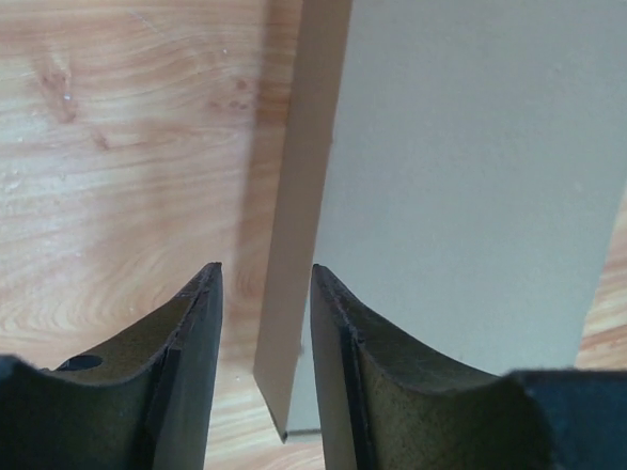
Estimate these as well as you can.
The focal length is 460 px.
Would you need to slide right to line up with the box at column 480, row 61?
a: No b: Yes
b
How far forward is the box at column 480, row 61, measured from the fingertips along where the gripper points?
a: 2.0 inches b: 9.3 inches c: 4.3 inches
c
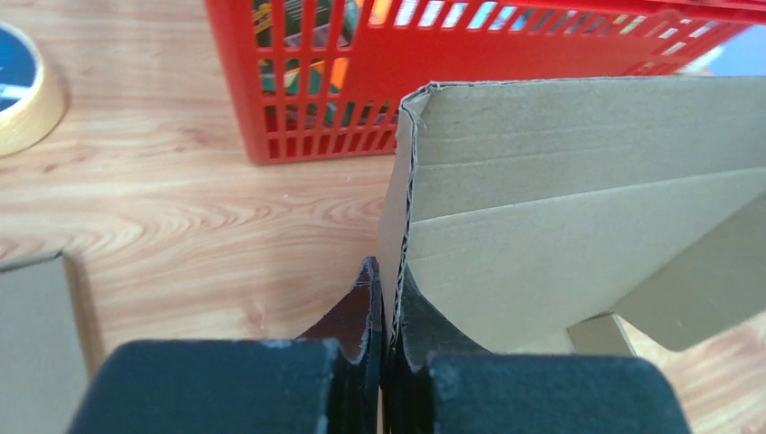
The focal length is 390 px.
Would you need to slide right to line up with the tape roll at column 32, row 95?
a: Yes b: No
b
How far forward is the tape roll at column 32, row 95, measured from the fingertips along where the gripper points?
a: 11.4 inches b: 7.0 inches
b
